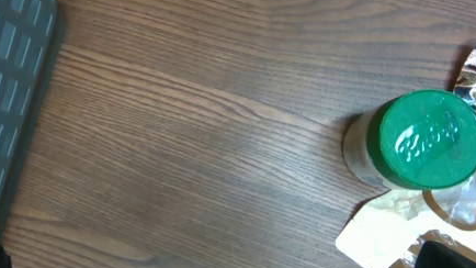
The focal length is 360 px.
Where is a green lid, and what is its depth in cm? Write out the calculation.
Pixel: (426, 135)
Endpoints: (426, 90), (426, 188)
Apparent size = 188 − 90 = 98 px
True size ≈ 6.3 cm
Distance from the camera = focal length × true size / apparent size = 360 × 6.3 / 98 = 23.1 cm
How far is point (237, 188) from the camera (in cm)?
32.0
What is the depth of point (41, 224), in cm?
33.5
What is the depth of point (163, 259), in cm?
31.9
